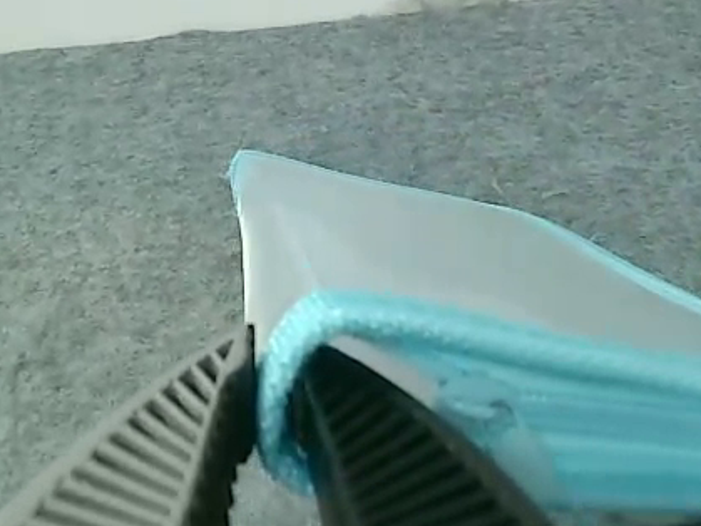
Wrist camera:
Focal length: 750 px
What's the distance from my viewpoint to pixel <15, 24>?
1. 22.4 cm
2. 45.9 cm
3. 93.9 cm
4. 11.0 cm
2
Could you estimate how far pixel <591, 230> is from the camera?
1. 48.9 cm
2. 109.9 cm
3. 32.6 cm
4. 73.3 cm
3
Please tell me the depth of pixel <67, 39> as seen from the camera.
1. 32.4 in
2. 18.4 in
2
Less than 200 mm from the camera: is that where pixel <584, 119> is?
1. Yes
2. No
2
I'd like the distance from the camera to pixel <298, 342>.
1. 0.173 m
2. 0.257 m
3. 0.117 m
3
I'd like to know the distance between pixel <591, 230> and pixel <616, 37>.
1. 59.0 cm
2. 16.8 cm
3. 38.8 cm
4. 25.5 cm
2
